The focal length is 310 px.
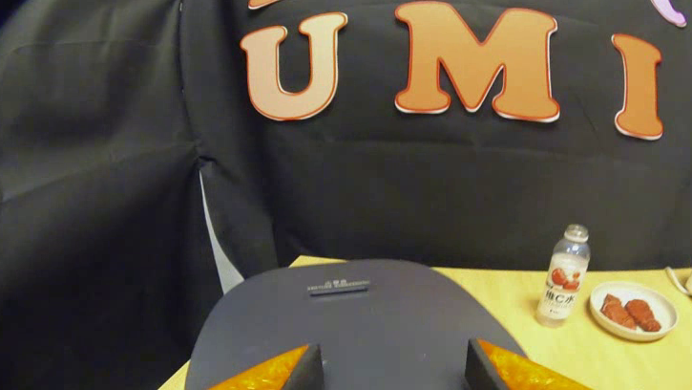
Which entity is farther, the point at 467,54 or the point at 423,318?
the point at 467,54

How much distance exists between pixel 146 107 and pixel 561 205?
1.062m

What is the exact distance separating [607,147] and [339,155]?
589 millimetres

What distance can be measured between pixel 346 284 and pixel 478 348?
5.64 inches

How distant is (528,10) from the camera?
43.5 centimetres

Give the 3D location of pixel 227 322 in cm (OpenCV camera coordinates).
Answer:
(-9.3, 10.6, 20.0)

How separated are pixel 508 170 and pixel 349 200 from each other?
0.357m

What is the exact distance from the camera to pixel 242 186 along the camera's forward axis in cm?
90.8

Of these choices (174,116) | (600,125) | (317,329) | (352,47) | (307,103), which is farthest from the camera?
(174,116)

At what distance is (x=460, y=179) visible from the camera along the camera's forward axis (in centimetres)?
58.8

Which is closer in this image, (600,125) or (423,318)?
(423,318)

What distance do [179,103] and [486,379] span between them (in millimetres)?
1010

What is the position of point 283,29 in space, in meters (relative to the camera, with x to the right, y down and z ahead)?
(-0.175, -0.481, 0.666)

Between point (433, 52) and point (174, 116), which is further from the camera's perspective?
point (174, 116)

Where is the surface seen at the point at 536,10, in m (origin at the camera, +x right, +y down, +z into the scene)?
(0.367, -0.453, 0.427)

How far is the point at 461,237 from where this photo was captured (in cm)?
61.7

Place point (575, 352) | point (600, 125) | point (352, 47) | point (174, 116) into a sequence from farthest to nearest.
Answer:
point (174, 116), point (352, 47), point (600, 125), point (575, 352)

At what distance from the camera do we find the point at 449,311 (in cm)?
20.0

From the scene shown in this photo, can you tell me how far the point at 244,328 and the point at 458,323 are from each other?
0.505 feet

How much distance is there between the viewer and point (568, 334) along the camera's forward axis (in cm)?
32.7

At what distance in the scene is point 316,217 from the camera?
76.1 cm

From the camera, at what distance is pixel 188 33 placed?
2.497 ft

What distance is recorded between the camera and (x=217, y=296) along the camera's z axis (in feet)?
3.105
